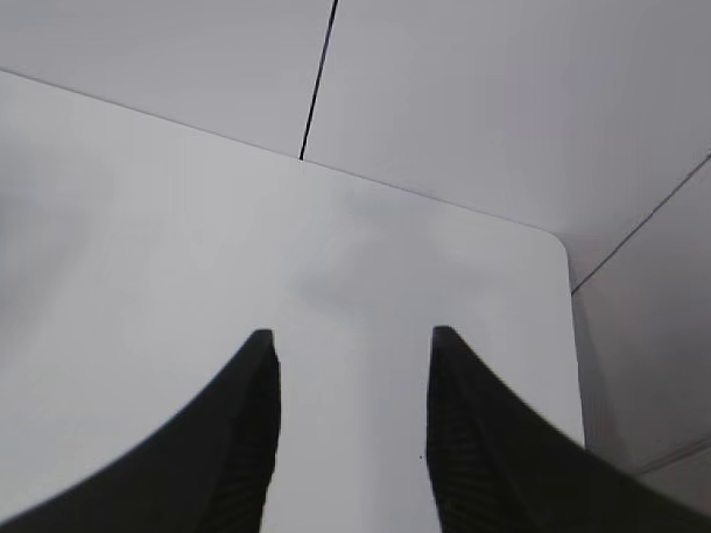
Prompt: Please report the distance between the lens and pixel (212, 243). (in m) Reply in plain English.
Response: That's 0.551 m.

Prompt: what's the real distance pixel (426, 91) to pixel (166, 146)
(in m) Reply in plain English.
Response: About 0.278 m.

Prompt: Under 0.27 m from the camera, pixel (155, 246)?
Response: No

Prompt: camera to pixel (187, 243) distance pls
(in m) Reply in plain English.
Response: 0.545 m from the camera.

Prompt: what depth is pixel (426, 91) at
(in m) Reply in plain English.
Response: That's 0.570 m.

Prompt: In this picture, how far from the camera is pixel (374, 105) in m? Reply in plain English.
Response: It's roughly 0.593 m from the lens.

